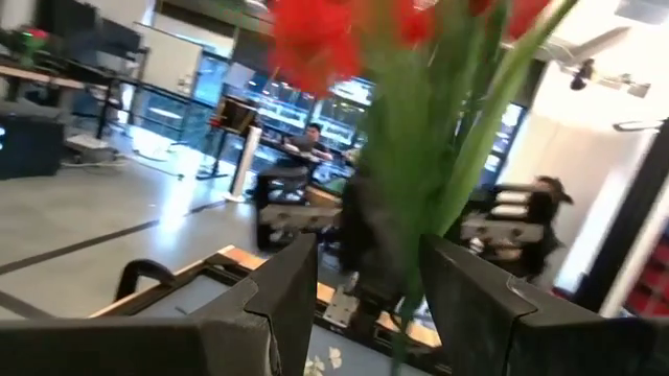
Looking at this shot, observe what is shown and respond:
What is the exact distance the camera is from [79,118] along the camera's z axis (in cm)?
384.4

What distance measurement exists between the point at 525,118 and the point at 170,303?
482.7 centimetres

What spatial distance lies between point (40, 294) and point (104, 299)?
0.903ft

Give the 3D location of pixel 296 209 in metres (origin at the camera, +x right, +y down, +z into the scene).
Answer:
(-0.026, 0.011, 0.214)

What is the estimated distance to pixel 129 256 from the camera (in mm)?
2292

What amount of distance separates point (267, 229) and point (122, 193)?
367.6cm

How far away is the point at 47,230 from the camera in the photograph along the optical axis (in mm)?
2258

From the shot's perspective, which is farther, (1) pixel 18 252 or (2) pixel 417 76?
(1) pixel 18 252

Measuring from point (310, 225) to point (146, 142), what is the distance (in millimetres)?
5462

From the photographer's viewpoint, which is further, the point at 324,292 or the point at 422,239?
the point at 324,292

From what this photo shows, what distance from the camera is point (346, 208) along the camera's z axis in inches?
7.65

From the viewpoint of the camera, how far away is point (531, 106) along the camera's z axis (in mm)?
4371

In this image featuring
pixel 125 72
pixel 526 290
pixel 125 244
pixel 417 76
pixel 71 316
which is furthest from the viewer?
pixel 125 72

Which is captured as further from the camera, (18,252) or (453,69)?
(18,252)

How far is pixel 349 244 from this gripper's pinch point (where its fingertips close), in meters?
0.09

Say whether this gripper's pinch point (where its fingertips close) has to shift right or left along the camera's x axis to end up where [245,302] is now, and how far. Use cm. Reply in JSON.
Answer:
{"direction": "left", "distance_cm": 2.8}

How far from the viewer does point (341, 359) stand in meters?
0.62

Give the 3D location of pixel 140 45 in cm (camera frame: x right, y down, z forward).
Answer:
(-208.9, -154.6, 354.9)

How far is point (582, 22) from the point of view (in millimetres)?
3533

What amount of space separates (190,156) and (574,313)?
212.44 inches

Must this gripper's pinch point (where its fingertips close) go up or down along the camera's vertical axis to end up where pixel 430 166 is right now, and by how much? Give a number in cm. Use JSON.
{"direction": "up", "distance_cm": 2.7}

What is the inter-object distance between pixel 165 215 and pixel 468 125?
3458 millimetres

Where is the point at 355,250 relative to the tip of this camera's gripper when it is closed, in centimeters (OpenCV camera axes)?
(0.0, 1.4, 8.4)

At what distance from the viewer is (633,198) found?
0.59m

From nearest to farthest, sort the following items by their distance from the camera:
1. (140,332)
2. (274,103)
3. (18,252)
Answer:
(140,332), (18,252), (274,103)

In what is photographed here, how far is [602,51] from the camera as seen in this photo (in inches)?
147.01

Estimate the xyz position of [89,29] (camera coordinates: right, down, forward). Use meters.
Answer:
(-2.381, -1.550, 3.208)
